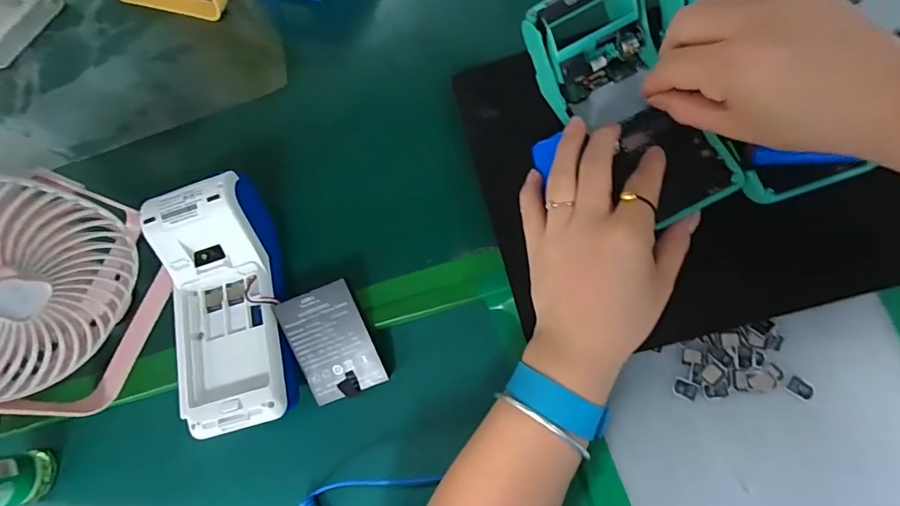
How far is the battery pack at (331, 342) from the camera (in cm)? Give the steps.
Edge pixels: (308, 292), (353, 394)
Real size ≈ 8.5 cm
Size in the image = √((353 - 308)² + (394 - 292)²) = 111 px
Focal length ≈ 440 px
Distance from the camera = focal length · real size / size in the image = 440 · 8.5 / 111 = 33.7 cm
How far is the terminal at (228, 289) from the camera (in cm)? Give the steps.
Edge pixels: (197, 181), (248, 428)
Real size ≈ 19.4 cm
Size in the image = √((248 - 197)² + (428 - 181)²) = 252 px
Distance from the camera = focal length · real size / size in the image = 440 · 19.4 / 252 = 33.9 cm
